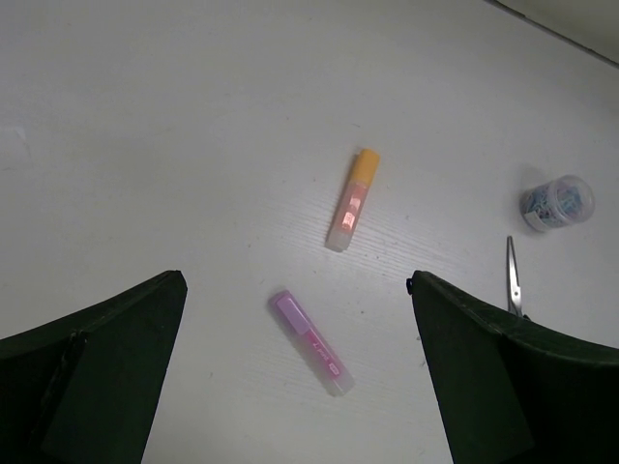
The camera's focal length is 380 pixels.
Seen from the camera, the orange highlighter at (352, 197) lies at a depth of 0.410 m.
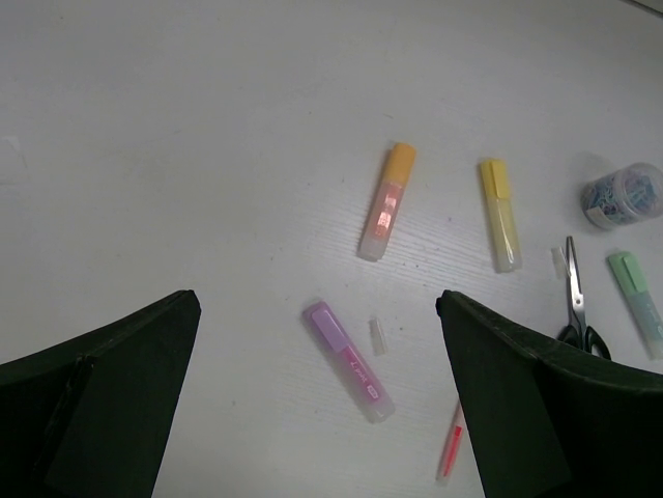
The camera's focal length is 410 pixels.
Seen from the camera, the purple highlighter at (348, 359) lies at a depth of 0.355 m.
